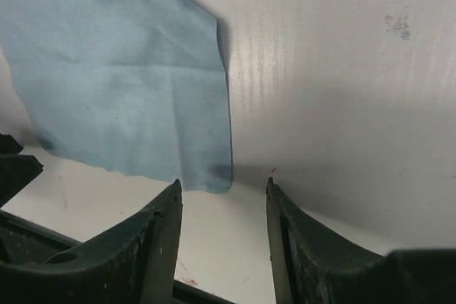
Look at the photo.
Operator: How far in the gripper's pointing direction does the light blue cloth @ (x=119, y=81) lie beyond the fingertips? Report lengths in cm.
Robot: About 4.8 centimetres.
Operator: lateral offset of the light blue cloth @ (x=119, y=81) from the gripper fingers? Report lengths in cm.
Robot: Just about 5.0 centimetres to the left.
